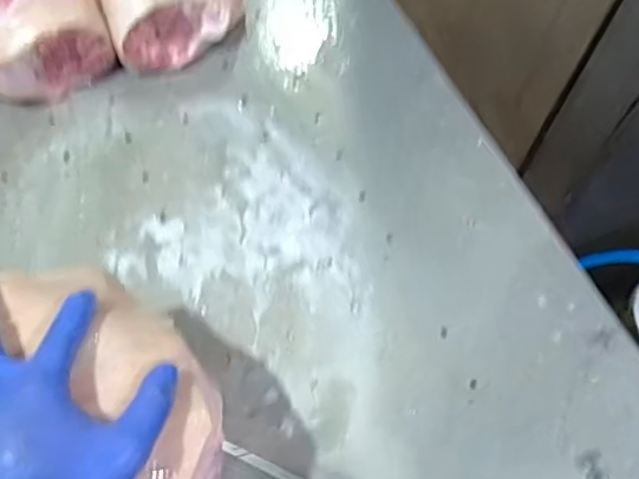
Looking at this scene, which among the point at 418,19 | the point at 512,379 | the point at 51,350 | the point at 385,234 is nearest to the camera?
the point at 51,350

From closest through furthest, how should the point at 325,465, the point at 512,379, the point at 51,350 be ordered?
the point at 51,350
the point at 325,465
the point at 512,379

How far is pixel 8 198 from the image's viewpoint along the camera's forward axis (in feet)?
2.11

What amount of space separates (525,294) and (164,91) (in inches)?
16.53

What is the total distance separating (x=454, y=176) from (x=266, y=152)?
0.19 m

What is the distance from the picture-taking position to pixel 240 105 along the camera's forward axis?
0.71 m

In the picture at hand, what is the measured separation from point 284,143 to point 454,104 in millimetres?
182

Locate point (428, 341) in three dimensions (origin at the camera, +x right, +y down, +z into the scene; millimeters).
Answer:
(96, 92, 591)

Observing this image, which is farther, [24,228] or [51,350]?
[24,228]

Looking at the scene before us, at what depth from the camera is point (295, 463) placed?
0.53 m

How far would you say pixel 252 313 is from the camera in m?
0.59

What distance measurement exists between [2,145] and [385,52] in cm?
41.0

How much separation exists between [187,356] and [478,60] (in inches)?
28.59

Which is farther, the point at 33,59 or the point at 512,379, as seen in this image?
the point at 33,59

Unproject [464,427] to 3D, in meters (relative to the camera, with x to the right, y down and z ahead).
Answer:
(0.121, 0.159, 0.552)

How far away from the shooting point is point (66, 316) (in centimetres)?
39.8

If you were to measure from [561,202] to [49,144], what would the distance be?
2.087ft

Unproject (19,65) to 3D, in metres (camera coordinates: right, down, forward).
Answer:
(-0.293, -0.168, 0.653)

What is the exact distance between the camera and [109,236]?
0.63 meters

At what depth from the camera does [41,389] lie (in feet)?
1.17

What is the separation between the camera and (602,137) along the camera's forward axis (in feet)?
2.60

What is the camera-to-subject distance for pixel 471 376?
57.7 centimetres

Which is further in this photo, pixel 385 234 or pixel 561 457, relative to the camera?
pixel 385 234
